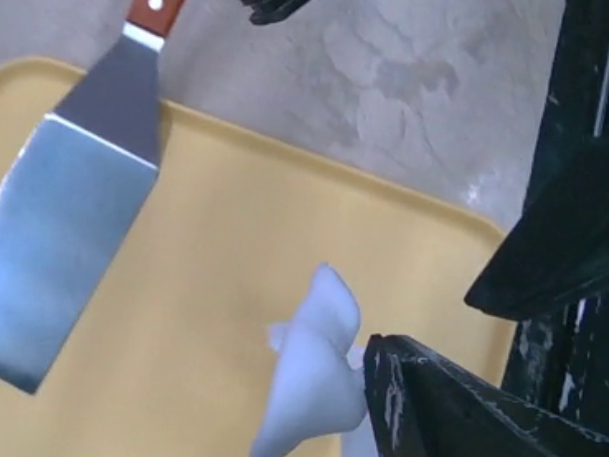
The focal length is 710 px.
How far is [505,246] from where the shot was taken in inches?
7.05

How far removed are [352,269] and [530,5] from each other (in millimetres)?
200

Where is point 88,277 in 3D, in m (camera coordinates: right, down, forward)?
(-0.112, 0.026, 0.353)

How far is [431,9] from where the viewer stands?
43.3cm

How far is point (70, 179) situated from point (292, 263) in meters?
0.13

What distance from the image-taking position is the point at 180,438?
0.34 metres

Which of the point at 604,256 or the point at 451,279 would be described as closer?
the point at 604,256

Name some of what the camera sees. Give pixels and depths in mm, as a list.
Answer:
- scrap [309,378]: 151 mm

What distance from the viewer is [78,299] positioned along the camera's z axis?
13.77 inches

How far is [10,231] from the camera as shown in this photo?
0.35 meters

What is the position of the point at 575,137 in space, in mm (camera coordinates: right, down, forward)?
(151, -51, 427)

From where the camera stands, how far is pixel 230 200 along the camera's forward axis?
0.38 meters

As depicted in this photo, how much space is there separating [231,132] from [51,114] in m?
0.10

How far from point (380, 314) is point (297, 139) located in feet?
0.34

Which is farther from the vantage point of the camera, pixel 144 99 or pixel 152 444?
pixel 144 99

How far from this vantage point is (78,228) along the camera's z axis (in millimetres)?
359

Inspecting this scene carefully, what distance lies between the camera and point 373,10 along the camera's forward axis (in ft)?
1.40

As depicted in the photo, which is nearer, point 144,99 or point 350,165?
point 144,99
